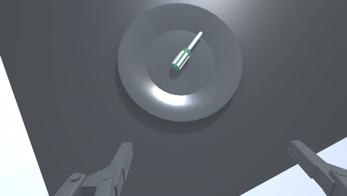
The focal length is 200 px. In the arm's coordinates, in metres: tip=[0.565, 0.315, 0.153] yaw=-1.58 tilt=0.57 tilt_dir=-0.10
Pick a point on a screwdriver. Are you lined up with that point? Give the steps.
Screwdriver: at (184, 55)
Where the gripper would land: (178, 138)
Error right in the image ≈ 0.012 m
Error up in the image ≈ 0.150 m
Image right, in the arm's axes = (cos(yaw), sin(yaw)) = (cos(-1.58), sin(-1.58)) = (-0.009, -1.000)
Image up, in the arm's axes = (-sin(yaw), cos(yaw)) = (1.000, -0.009)
Move = error right · image right + error up · image up = 0.012 · (-0.009, -1.000) + 0.150 · (1.000, -0.009) = (0.150, -0.013) m
New position = tip + move = (0.565, 0.315) + (0.150, -0.013) = (0.715, 0.302) m
Length of the move = √(0.150² + (-0.013)²) = 0.151 m
Lined up (within 0.02 m)? 0.151 ≥ 0.02, so no
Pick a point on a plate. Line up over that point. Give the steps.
Plate: at (197, 74)
Where the gripper would land: (178, 138)
Error right in the image ≈ 0.039 m
Error up in the image ≈ 0.119 m
Image right, in the arm's axes = (cos(yaw), sin(yaw)) = (cos(-1.58), sin(-1.58)) = (-0.009, -1.000)
Image up, in the arm's axes = (-sin(yaw), cos(yaw)) = (1.000, -0.009)
Move = error right · image right + error up · image up = 0.039 · (-0.009, -1.000) + 0.119 · (1.000, -0.009) = (0.119, -0.040) m
New position = tip + move = (0.565, 0.315) + (0.119, -0.040) = (0.684, 0.275) m
Length of the move = √(0.119² + (-0.040)²) = 0.126 m
Lined up before moving (within 0.02 m)? 0.126 ≥ 0.02, so no
